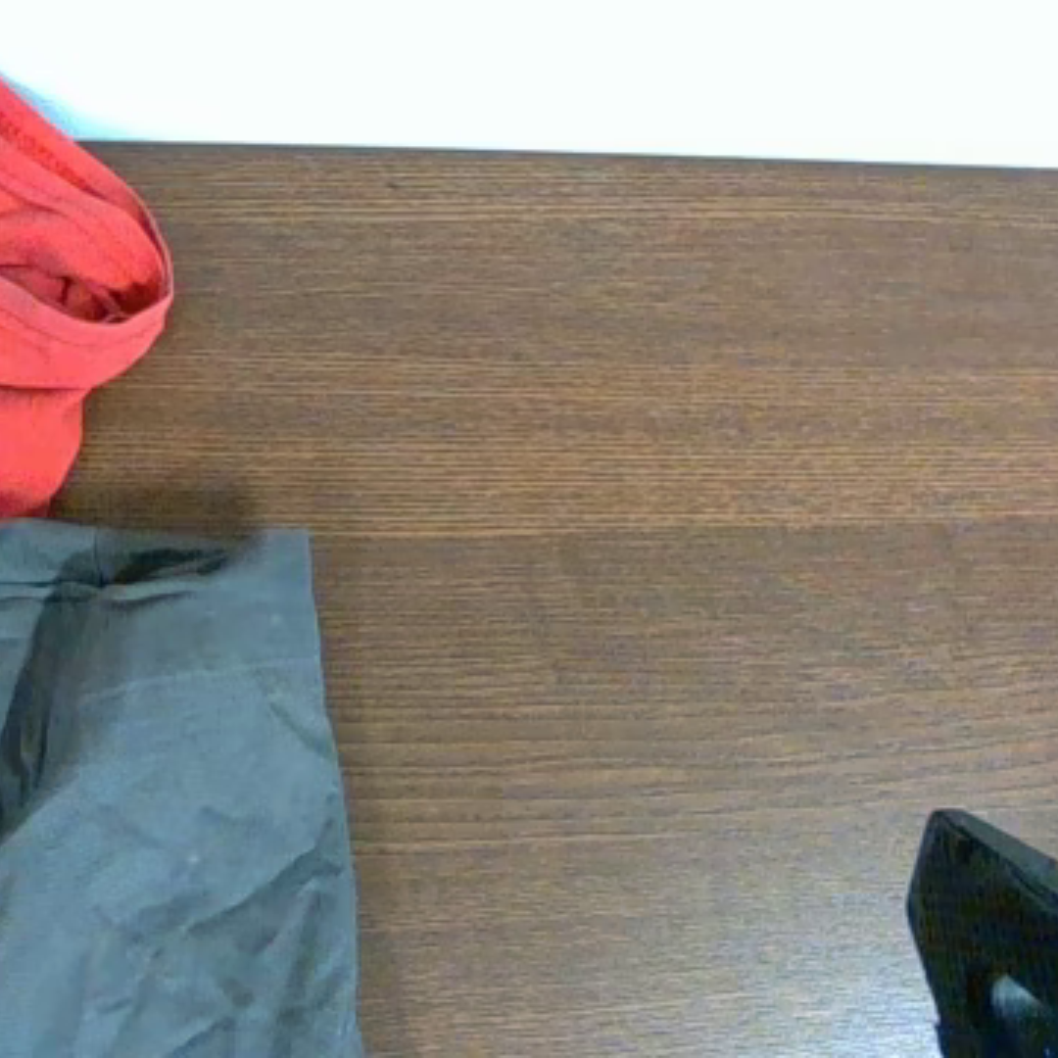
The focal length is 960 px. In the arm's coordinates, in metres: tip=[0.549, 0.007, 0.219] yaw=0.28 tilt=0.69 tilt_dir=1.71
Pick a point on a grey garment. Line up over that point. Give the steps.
Grey garment: at (39, 677)
Where the gripper would land: (372, 785)
Offset right in the image ≈ -0.099 m
Offset up in the image ≈ 0.031 m
Image right, in the arm's axes = (cos(yaw), sin(yaw)) = (cos(0.28), sin(0.28)) = (0.961, 0.276)
Image up, in the arm's axes = (-sin(yaw), cos(yaw)) = (-0.276, 0.961)
Move = offset right × image right + offset up × image up = -0.099 × (0.961, 0.276) + 0.031 × (-0.276, 0.961) = (-0.104, 0.002) m
New position = tip + move = (0.549, 0.007) + (-0.104, 0.002) = (0.445, 0.009) m
Length of the move = √((-0.104)² + 0.002²) = 0.104 m
Lined up to begin with (within 0.02 m)? 0.104 ≥ 0.02, so no
